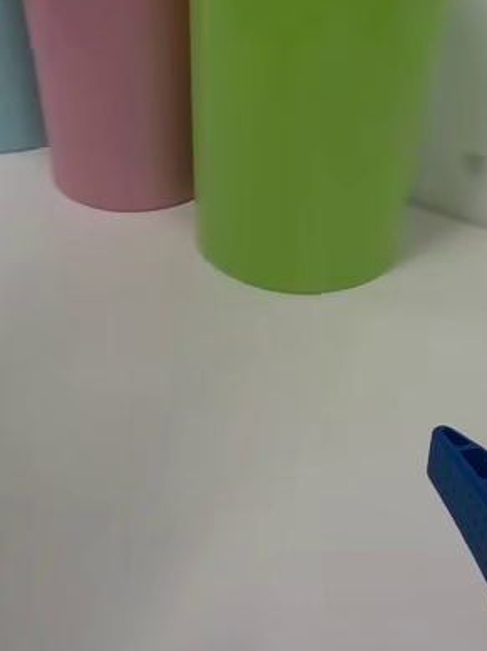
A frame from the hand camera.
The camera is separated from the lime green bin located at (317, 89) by 14.1 in.
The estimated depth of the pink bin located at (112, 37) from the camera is 16.9 in.
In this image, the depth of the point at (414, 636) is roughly 11.1 in.
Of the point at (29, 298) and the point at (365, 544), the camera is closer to the point at (365, 544).
